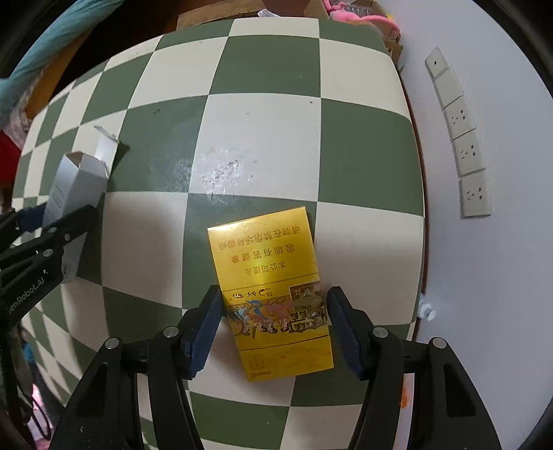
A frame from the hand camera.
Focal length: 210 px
To grasp the yellow box at column 263, row 257, the gripper must open about 56 millimeters.
In camera coordinates, the yellow box at column 263, row 257 has a depth of 119 millimeters.
